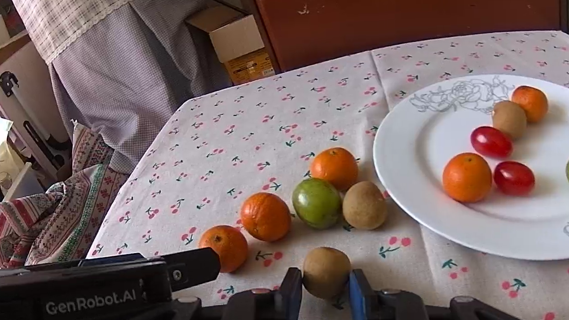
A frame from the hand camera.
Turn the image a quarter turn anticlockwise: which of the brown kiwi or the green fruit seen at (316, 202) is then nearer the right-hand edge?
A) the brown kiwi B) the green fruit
A)
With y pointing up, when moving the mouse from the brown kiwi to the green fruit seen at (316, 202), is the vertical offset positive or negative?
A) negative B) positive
B)
